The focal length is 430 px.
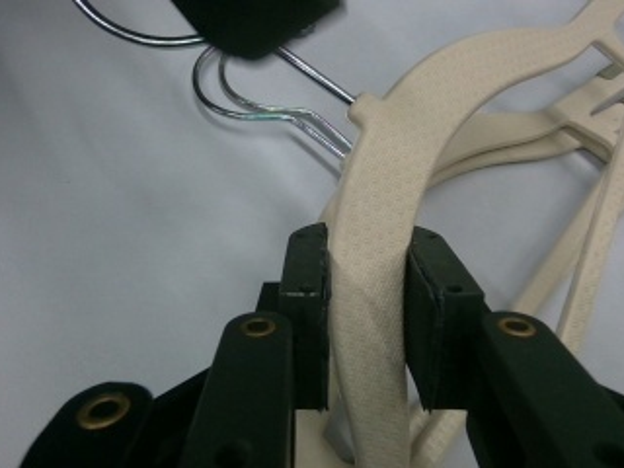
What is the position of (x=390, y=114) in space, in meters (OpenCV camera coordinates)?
(0.017, -0.025, 0.089)

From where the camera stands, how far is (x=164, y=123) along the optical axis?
0.516 ft

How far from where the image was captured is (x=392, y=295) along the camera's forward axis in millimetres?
87

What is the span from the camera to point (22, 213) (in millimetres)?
139

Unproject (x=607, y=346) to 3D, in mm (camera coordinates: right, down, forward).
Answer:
(90, 34, 124)

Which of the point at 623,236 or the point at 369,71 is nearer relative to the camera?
the point at 623,236

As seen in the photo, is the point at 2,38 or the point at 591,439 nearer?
the point at 591,439

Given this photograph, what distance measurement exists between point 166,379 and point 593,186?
0.515 feet

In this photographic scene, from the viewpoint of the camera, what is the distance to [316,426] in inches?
3.52

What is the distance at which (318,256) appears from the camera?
3.30 inches

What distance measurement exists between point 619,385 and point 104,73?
20.5cm

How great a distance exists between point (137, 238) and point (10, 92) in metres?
0.08

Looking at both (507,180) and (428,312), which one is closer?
(428,312)

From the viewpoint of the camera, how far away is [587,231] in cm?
13.6

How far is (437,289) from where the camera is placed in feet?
0.24

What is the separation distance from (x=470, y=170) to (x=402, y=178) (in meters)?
0.07

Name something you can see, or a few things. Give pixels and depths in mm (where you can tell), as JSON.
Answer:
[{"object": "top hanger", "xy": [420, 108]}, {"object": "metal hook", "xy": [268, 116], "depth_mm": 160}]

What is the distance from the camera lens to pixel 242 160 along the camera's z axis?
0.495 feet
